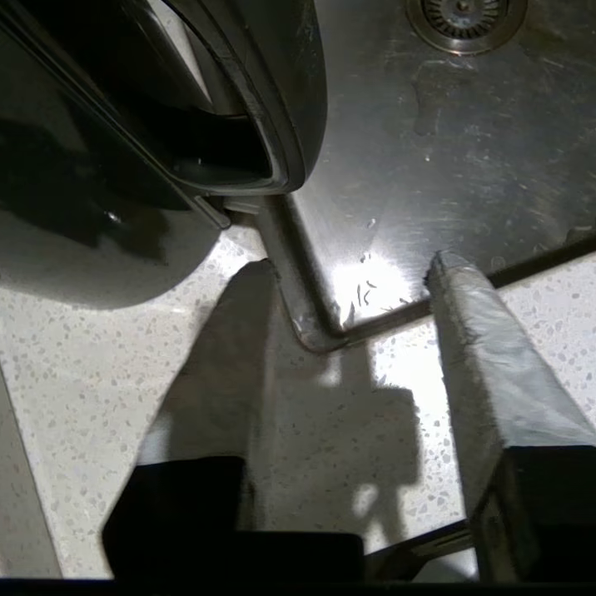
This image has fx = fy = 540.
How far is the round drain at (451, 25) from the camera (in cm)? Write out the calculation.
Physical size ≈ 10.6 cm
Opposite edges: (412, 25), (519, 25)
Apparent size = 519 - 412 = 107 px
Depth = focal length × physical size / apparent size = 540 × 10.6 / 107 = 53.5 cm
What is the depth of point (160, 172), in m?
0.199
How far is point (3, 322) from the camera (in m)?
0.298
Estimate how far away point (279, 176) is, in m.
0.183
